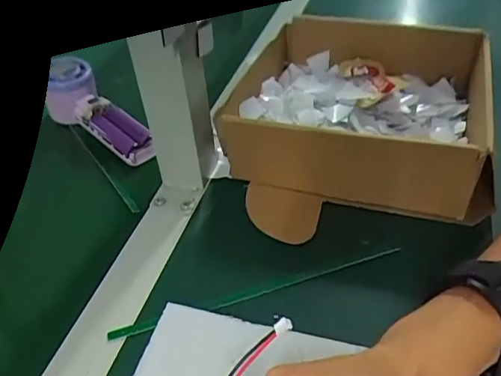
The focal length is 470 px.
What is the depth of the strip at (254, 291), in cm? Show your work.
Edge pixels: (106, 337), (400, 248)
Real span ≈ 22.1 cm
Apparent span = sqrt((400 - 106)^2 + (337 - 248)^2) = 307 px
Depth = focal length * real span / apparent span = 470 * 22.1 / 307 = 33.8 cm
